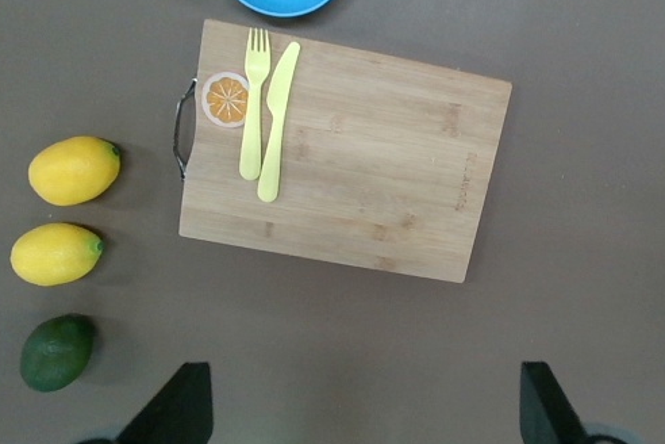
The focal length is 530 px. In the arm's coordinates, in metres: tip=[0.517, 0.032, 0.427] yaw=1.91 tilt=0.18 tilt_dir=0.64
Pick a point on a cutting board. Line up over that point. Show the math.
Cutting board: pixel (391, 142)
Going straight down, the gripper lands at: (369, 132)
Gap right in the picture ≈ 0.024 m
Gap up in the picture ≈ -0.013 m
Picture right, in the arm's axes = (cos(yaw), sin(yaw)) = (cos(1.91), sin(1.91)) = (-0.333, 0.943)
Picture up, in the arm's axes = (-sin(yaw), cos(yaw)) = (-0.943, -0.333)
Move = gap right * picture right + gap up * picture up = 0.024 * (-0.333, 0.943) + (-0.013) * (-0.943, -0.333) = (0.004, 0.027) m
Target = tip + move = (0.517, 0.032) + (0.004, 0.027) = (0.521, 0.059) m
Length of the move = sqrt(0.004^2 + 0.027^2) = 0.027 m
Lined up before the move (within 0.02 m)? 0.027 >= 0.02, so no
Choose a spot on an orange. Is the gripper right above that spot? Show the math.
Orange: pixel (226, 88)
Going straight down, the gripper lands at: (369, 132)
Gap right in the picture ≈ -0.148 m
Gap up in the picture ≈ 0.051 m
Picture right, in the arm's axes = (cos(yaw), sin(yaw)) = (cos(1.91), sin(1.91)) = (-0.333, 0.943)
Picture up, in the arm's axes = (-sin(yaw), cos(yaw)) = (-0.943, -0.333)
Move = gap right * picture right + gap up * picture up = -0.148 * (-0.333, 0.943) + 0.051 * (-0.943, -0.333) = (0.001, -0.157) m
Target = tip + move = (0.517, 0.032) + (0.001, -0.157) = (0.518, -0.125) m
Length of the move = sqrt(0.001^2 + (-0.157)^2) = 0.157 m
Lined up (within 0.02 m)? 0.157 >= 0.02, so no
